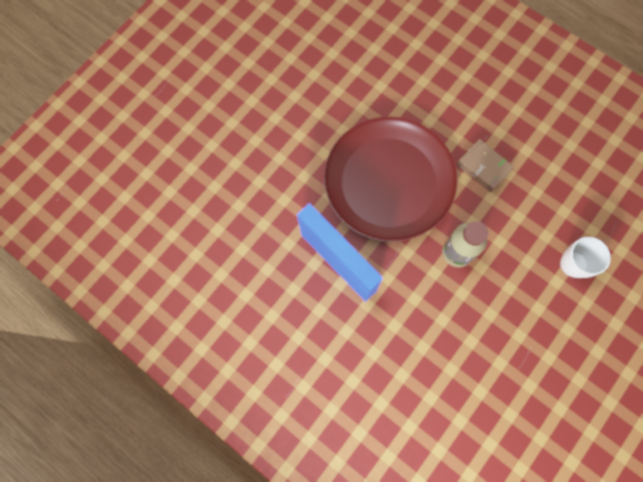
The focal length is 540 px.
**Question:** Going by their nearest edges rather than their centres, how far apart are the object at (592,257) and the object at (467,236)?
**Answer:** 12 centimetres.

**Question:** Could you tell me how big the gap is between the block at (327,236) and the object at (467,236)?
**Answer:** 11 centimetres.

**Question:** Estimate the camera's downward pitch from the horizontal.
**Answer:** 75 degrees.

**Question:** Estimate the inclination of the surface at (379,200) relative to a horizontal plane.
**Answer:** 0 degrees.

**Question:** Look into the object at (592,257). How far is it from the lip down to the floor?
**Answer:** 5 centimetres.

